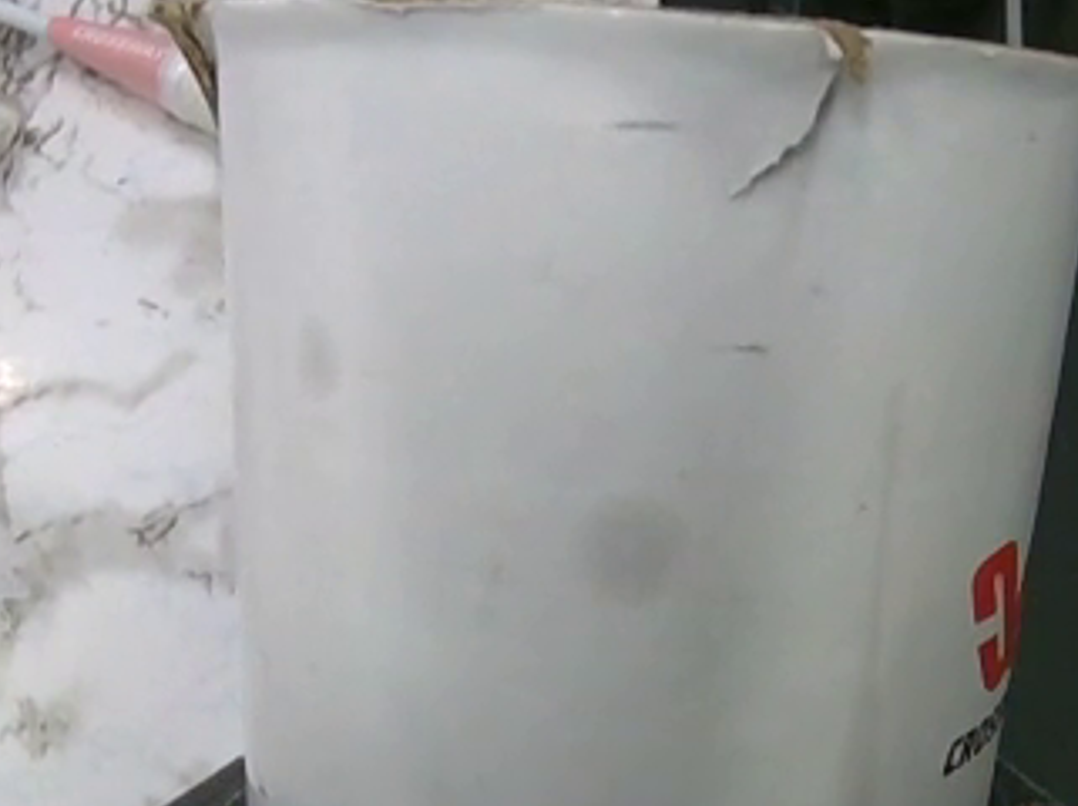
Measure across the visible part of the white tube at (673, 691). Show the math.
Actual size ≈ 5.3 cm
Endpoints: (250, 691), (1005, 691)
Apparent size = 1005 - 250 = 755 px
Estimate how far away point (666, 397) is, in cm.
7.3
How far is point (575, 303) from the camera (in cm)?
7.1
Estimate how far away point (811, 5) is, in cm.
44.5
